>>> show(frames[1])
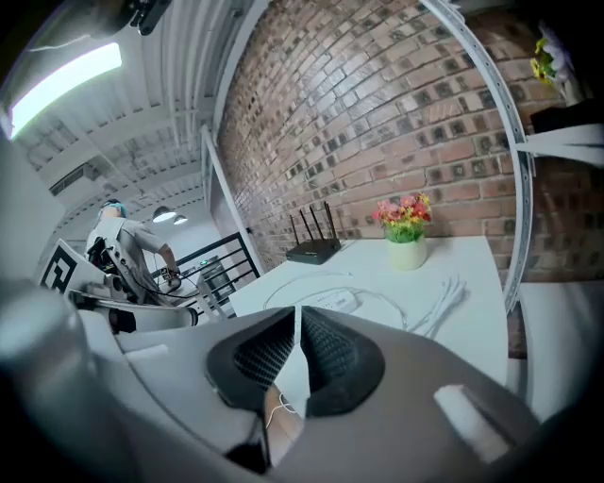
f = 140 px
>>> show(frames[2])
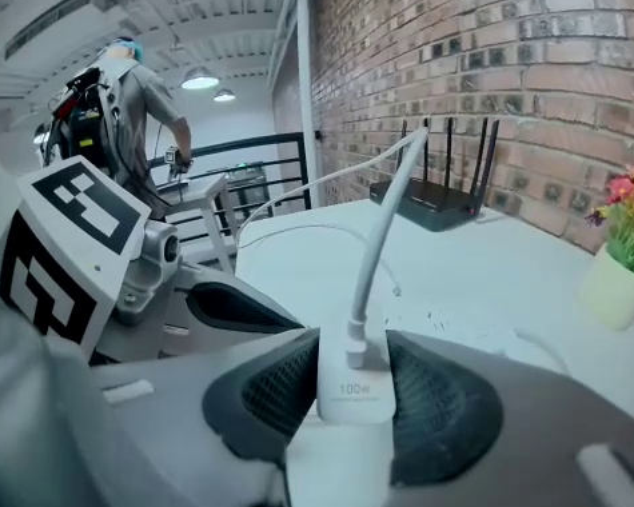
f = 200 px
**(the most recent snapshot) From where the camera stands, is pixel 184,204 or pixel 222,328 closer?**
Pixel 222,328.

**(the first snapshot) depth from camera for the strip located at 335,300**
31.6 centimetres.

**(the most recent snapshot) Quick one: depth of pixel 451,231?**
33.0 centimetres.

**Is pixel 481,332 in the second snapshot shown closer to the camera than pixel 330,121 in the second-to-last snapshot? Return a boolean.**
True

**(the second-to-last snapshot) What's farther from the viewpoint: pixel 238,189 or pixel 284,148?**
Pixel 238,189.

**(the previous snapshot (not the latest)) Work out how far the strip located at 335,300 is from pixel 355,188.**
45.3 centimetres.

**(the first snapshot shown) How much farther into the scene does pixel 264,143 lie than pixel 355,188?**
31.4 centimetres.

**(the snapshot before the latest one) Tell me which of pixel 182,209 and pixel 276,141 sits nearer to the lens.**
Pixel 276,141.

